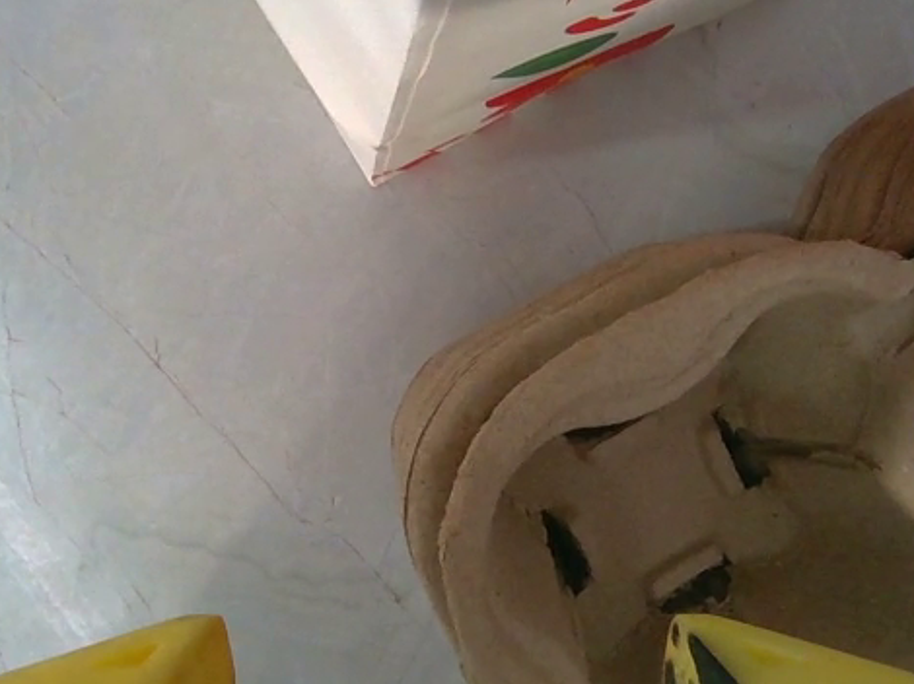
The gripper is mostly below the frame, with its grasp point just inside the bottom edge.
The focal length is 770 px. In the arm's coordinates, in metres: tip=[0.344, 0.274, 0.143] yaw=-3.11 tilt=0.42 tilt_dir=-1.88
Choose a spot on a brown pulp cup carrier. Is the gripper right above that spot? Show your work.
Brown pulp cup carrier: pixel (739, 463)
Spot straight below the gripper: (412, 554)
Offset right in the image: about 0.079 m
Offset up in the image: about 0.007 m
Image right, in the arm's axes = (cos(yaw), sin(yaw)) = (cos(-3.11), sin(-3.11)) = (-1.000, -0.032)
Image up, in the arm's axes = (-sin(yaw), cos(yaw)) = (0.032, -1.000)
Move = offset right * image right + offset up * image up = 0.079 * (-1.000, -0.032) + 0.007 * (0.032, -1.000) = (-0.079, -0.010) m
Target = tip + move = (0.344, 0.274) + (-0.079, -0.010) = (0.265, 0.264) m
Length of the move = sqrt((-0.079)^2 + (-0.010)^2) = 0.080 m
Lined up (within 0.02 m)? 0.080 >= 0.02, so no
